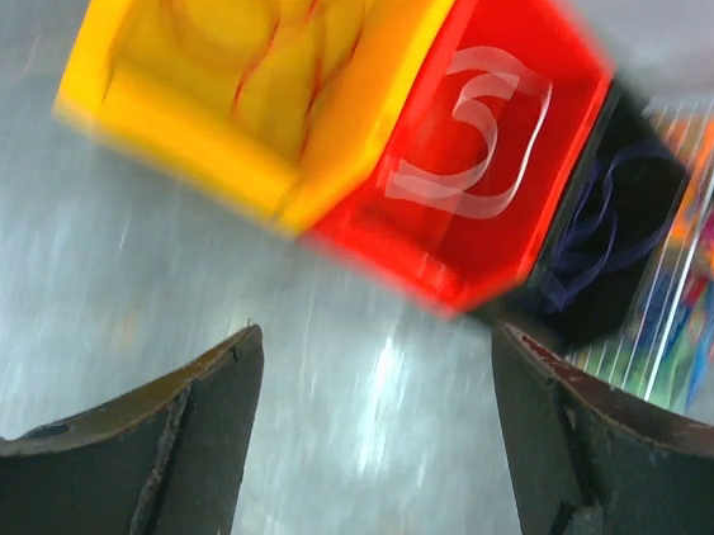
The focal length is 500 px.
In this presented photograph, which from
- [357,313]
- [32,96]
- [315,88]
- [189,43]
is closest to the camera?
[32,96]

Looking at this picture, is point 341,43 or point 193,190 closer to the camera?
point 193,190

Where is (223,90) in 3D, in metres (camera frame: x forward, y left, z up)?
(0.261, 0.069, 0.091)

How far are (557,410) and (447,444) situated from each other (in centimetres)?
31.4

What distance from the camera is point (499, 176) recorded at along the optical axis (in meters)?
0.323

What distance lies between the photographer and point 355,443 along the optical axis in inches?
13.38

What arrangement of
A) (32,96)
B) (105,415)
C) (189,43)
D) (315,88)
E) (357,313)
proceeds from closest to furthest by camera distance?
1. (105,415)
2. (32,96)
3. (189,43)
4. (315,88)
5. (357,313)

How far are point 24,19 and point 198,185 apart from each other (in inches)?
3.86

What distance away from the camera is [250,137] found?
0.884 ft

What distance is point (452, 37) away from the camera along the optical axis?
235mm

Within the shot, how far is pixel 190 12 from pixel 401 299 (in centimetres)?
20.7

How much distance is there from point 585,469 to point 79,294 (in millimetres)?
241

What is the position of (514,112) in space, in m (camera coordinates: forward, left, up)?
(0.331, -0.106, 0.105)

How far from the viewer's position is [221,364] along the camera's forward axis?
112 mm

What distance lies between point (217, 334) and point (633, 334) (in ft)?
1.066

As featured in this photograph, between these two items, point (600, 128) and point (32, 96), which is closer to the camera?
point (32, 96)

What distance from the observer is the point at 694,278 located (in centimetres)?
40.4

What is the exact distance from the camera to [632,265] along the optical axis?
36.0cm

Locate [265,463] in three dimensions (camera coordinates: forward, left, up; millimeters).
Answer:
(309, 56, -121)

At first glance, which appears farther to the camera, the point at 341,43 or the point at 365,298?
the point at 365,298

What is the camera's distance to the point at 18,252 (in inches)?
9.14

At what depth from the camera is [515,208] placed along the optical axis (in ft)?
0.996

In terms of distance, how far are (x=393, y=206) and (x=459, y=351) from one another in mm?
128
